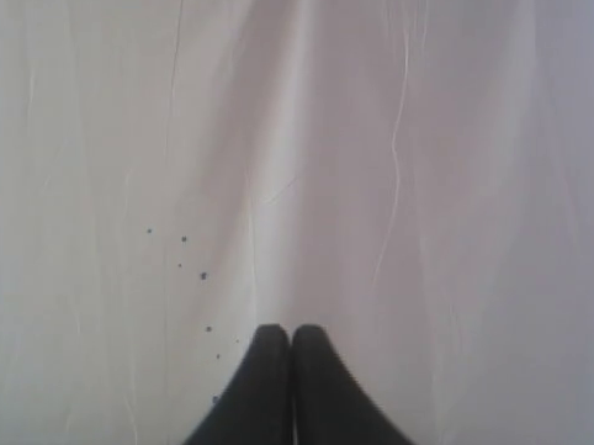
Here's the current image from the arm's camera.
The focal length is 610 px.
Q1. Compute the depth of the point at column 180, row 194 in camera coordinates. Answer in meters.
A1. Approx. 0.905 meters

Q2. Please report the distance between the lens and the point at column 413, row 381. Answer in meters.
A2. Approx. 0.811 meters

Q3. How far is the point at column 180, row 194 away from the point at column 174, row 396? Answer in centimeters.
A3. Approx. 30.7 centimeters

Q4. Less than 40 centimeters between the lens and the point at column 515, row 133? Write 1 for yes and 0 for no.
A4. 0

